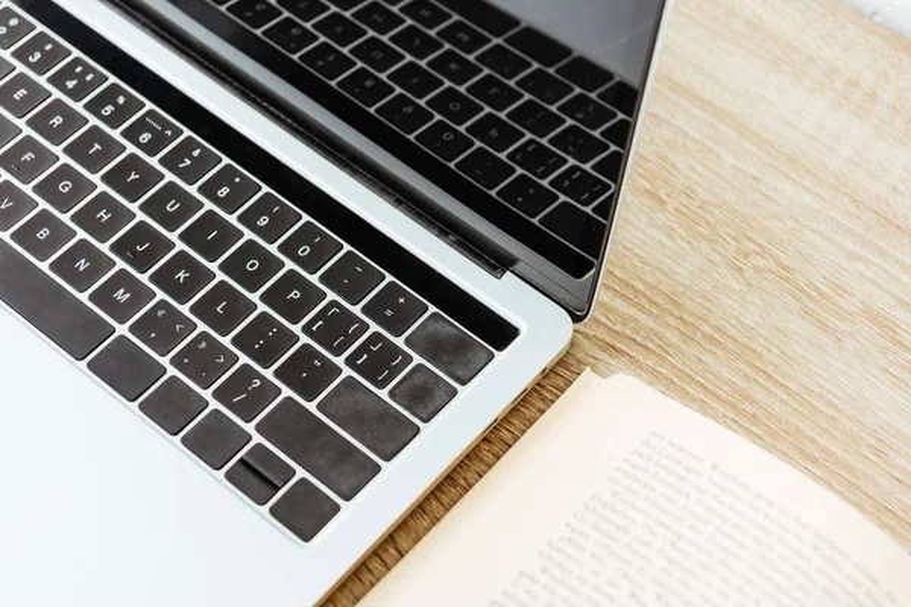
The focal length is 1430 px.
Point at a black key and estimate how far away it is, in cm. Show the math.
Location: (318, 449)
Opposite edges: (267, 413), (363, 486)
Size in the image = sqrt((363 - 267)^2 + (486 - 413)^2) = 121 px
Actual size: about 4.0 cm
Distance = focal length * actual size / size in the image = 1430 * 4.0 / 121 = 47.3 cm
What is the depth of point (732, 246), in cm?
53.7
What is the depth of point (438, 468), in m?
0.47
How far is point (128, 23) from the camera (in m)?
0.57
